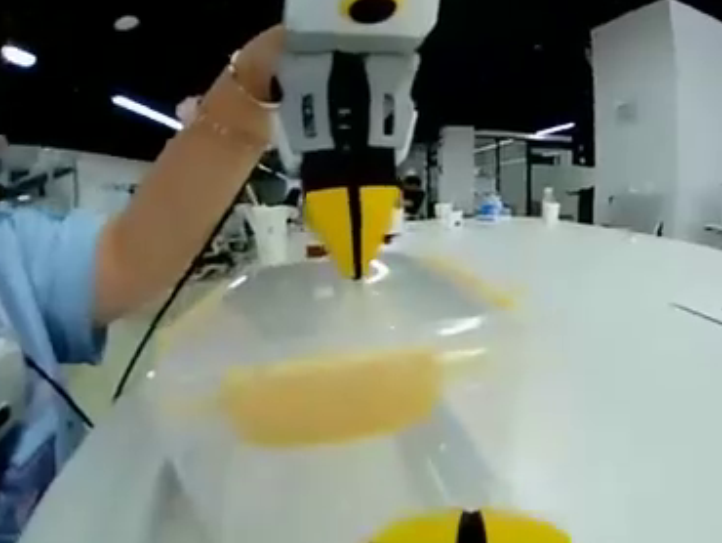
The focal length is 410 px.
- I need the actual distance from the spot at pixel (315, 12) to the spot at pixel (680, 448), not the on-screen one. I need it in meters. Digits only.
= 0.271
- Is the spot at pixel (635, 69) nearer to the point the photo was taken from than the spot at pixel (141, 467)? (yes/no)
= No.
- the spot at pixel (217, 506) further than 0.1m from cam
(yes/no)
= Yes.
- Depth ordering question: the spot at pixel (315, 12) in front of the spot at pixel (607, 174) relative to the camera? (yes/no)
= Yes.
